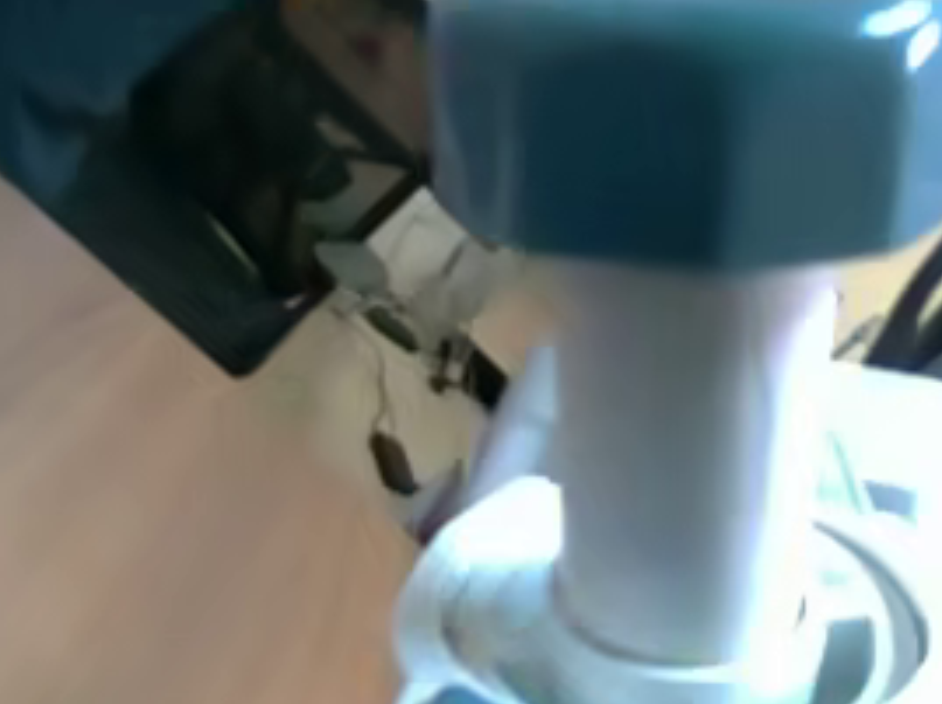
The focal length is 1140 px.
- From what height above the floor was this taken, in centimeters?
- 40.6 cm.
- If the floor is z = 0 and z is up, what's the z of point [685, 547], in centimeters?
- 38.9 cm.
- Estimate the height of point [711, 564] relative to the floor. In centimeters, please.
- 38.9 cm.
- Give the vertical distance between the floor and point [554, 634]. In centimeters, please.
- 37.7 cm.
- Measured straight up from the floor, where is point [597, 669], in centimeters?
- 37.9 cm.
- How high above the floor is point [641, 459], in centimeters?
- 39.1 cm.
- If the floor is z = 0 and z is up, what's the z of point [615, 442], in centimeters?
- 39.0 cm.
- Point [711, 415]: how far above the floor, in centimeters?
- 39.6 cm.
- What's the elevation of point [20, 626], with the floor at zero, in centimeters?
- 0.0 cm.
